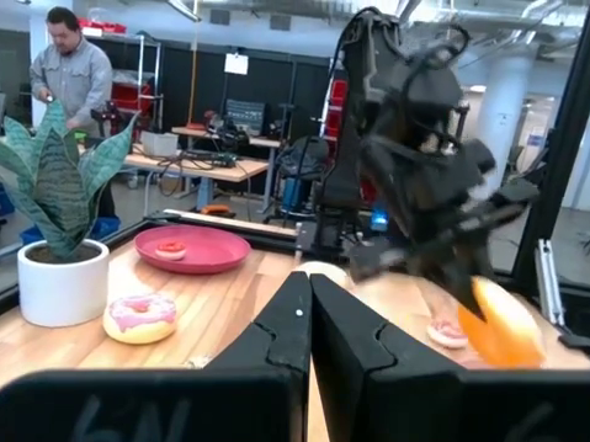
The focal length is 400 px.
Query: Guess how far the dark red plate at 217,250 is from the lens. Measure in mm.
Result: 723 mm
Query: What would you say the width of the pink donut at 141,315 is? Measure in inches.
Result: 3 in
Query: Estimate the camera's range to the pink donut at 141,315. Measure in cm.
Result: 44 cm
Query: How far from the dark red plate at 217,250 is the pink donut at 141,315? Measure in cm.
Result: 30 cm
